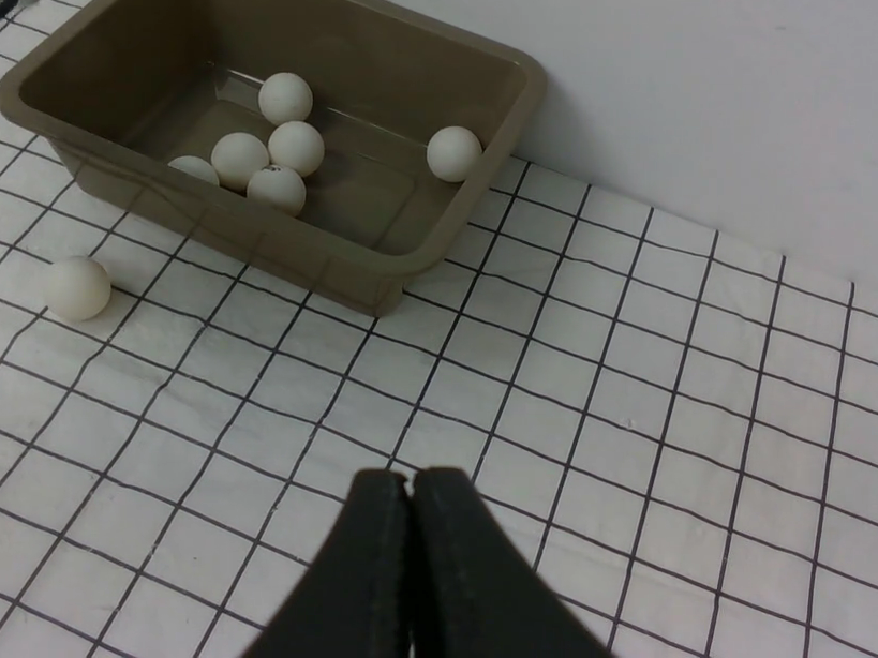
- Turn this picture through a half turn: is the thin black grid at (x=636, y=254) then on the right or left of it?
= left
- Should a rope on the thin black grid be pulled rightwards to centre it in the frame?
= no
